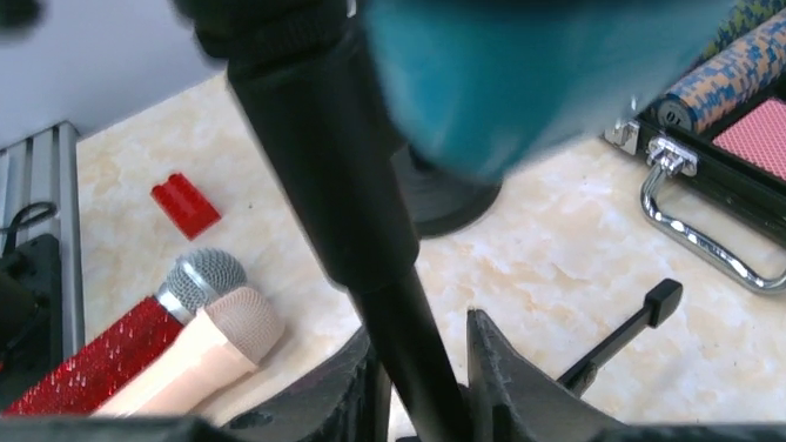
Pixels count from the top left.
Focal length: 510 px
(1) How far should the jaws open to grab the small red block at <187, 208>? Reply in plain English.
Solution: The breadth of the small red block at <187, 208> is about 31 mm.
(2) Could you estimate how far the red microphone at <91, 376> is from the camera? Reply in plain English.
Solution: The distance between the lens and the red microphone at <91, 376> is 296 mm.
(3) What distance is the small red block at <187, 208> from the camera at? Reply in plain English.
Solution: The distance between the camera and the small red block at <187, 208> comes out to 409 mm.
